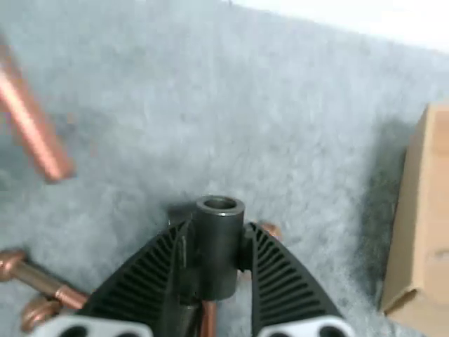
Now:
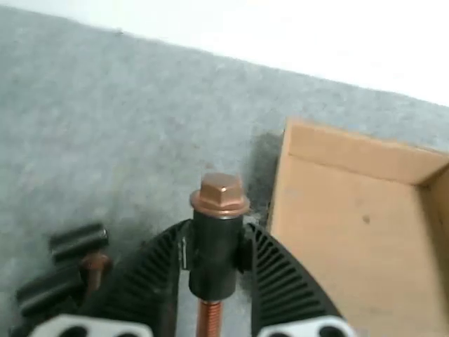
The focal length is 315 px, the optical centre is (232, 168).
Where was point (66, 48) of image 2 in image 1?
[180, 17]
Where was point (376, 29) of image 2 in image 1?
out of view
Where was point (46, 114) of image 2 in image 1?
[162, 83]
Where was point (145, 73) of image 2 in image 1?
[257, 45]
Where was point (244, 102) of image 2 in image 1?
[366, 81]
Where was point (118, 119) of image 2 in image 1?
[229, 92]
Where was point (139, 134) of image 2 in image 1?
[250, 110]
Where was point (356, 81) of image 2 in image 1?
out of view
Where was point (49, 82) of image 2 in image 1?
[165, 51]
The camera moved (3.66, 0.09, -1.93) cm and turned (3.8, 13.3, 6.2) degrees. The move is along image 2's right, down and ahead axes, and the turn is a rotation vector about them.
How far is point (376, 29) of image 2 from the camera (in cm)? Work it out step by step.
In image 1: out of view, so can't triangulate
Estimated depth ≈ 38.3 cm
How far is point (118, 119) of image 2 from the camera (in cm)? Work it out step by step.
In image 1: (229, 92)
Lens distortion: small
Corrected for the turn = (229, 92) rotated by (-3.8, -13.3, -6.2) degrees = (148, 117)
Shift in x = 148 − 118 = 30 px
Pixels from centre = 148 − 232 = -84 px
Depth = (focal length × move right − pixels from centre × move ahead) ÷ shift = (315 × 3.66 − (-84) × (-1.93)) ÷ 30 = (1152.9 − 162.12) ÷ 30 = 990.78 ÷ 30 = 33.0 cm
